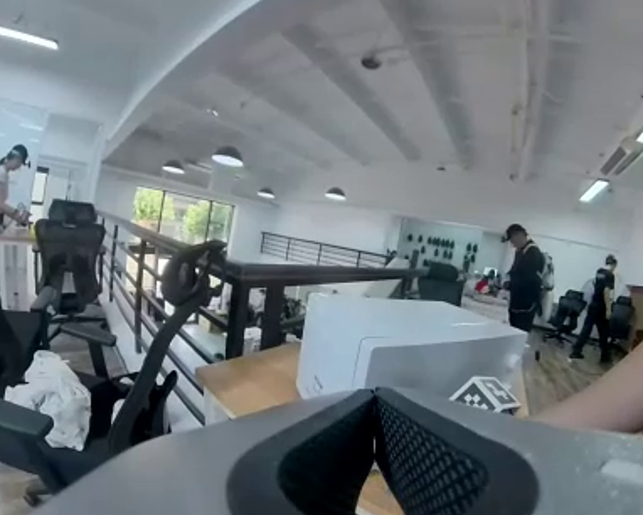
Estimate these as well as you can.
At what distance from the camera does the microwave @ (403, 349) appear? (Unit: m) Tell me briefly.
The microwave @ (403, 349) appears at a camera distance of 0.34 metres.

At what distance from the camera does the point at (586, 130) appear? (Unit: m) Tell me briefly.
The point at (586, 130) appears at a camera distance of 2.23 metres.

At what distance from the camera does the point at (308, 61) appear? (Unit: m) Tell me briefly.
The point at (308, 61) appears at a camera distance of 3.20 metres.

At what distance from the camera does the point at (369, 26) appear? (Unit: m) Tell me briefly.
The point at (369, 26) appears at a camera distance of 2.35 metres.

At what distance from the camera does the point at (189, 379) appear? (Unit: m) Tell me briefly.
The point at (189, 379) appears at a camera distance of 1.12 metres.

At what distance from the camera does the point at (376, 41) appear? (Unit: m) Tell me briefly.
The point at (376, 41) appears at a camera distance of 2.57 metres.

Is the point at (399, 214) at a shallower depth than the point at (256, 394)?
No

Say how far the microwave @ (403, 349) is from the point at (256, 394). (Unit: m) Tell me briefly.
The straight-line distance between the microwave @ (403, 349) and the point at (256, 394) is 0.42 metres.

